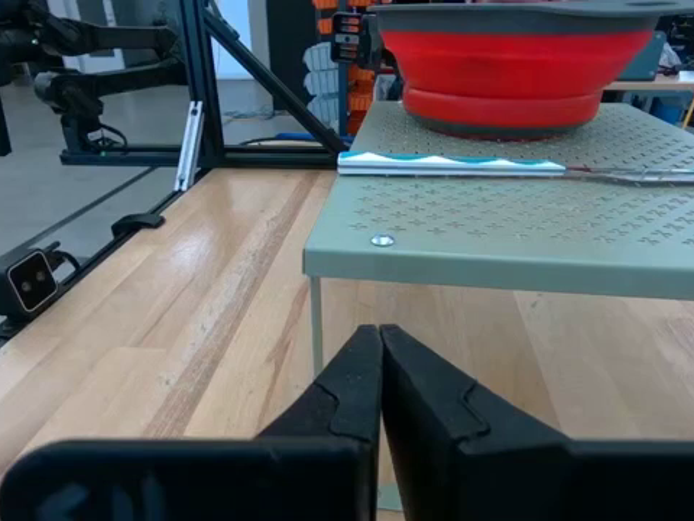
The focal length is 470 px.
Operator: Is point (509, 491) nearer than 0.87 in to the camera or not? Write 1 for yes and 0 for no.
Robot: 0
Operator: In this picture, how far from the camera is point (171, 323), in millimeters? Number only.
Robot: 385
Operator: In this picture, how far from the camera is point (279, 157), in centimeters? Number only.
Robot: 76.9
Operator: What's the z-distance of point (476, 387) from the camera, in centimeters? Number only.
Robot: 7.3
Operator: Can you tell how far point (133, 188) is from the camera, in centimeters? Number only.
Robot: 325.1
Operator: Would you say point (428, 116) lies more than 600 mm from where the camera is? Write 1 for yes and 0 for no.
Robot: 0
